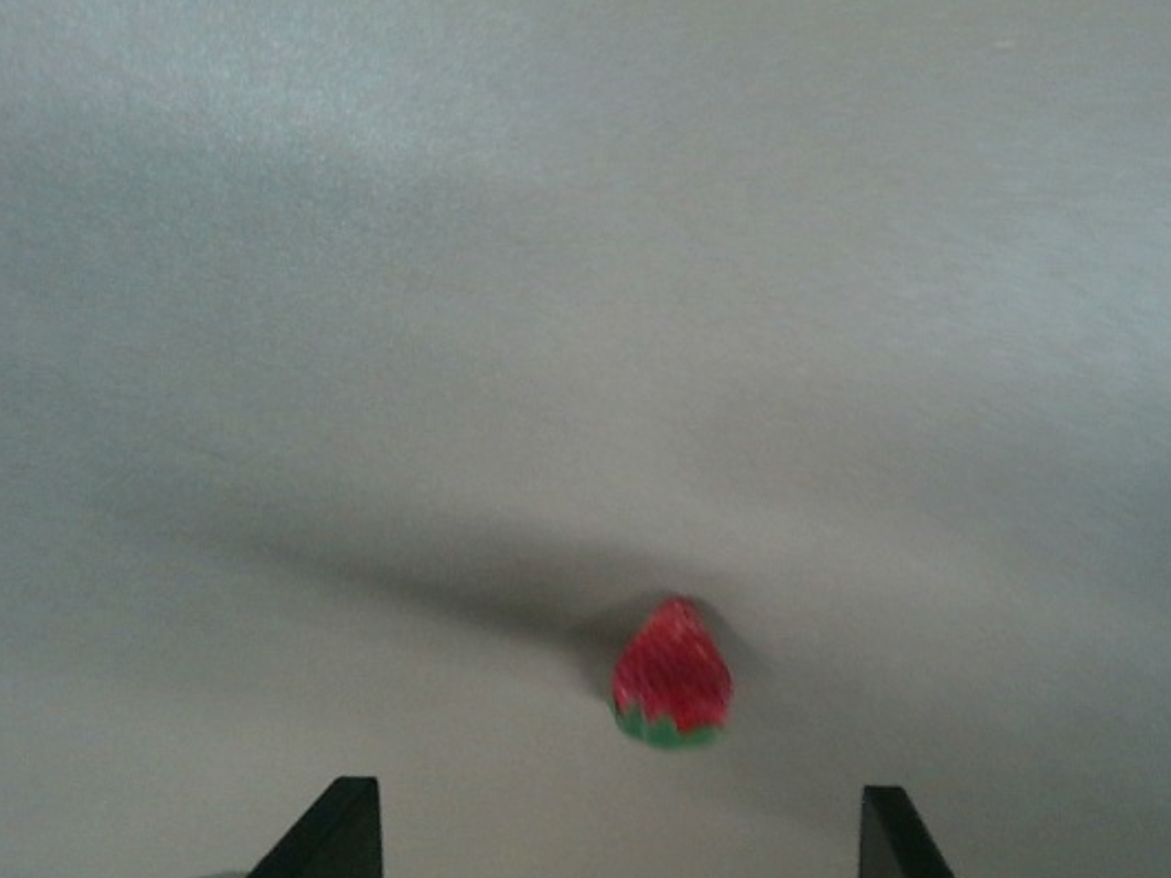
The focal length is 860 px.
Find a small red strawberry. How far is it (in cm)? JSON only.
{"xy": [671, 673], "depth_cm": 21.2}
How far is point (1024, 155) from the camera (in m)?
0.196
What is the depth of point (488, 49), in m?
0.195
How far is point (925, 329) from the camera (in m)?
0.208
